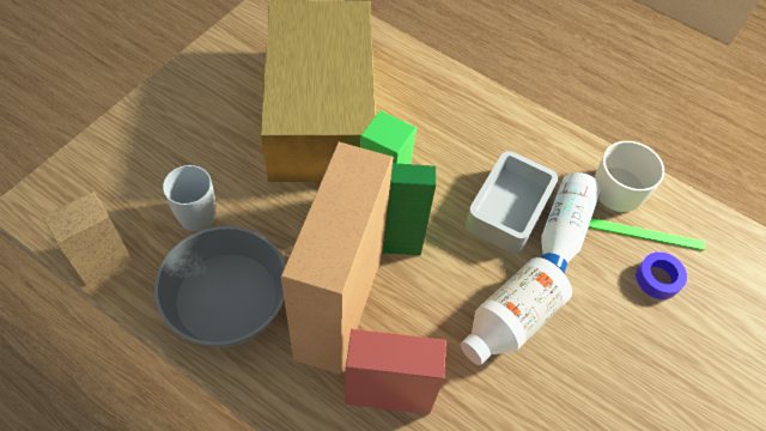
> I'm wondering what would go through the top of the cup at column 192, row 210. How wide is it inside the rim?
5.0 cm.
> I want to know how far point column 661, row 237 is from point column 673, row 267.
4.8 cm.
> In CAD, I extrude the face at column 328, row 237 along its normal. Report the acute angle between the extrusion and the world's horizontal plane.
90 degrees.
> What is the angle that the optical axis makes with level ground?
58 degrees.
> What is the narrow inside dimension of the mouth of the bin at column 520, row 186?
6.0 cm.
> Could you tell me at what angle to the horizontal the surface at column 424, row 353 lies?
0 degrees.
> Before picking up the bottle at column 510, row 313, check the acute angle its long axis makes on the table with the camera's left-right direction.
43 degrees.
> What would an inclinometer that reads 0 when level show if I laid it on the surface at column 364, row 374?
88 degrees.
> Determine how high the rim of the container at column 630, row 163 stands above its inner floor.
5.0 cm.
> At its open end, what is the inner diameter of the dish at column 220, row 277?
13.1 cm.
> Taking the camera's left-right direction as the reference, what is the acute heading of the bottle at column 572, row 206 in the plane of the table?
66 degrees.
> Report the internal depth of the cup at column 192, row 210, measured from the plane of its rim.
6.0 cm.
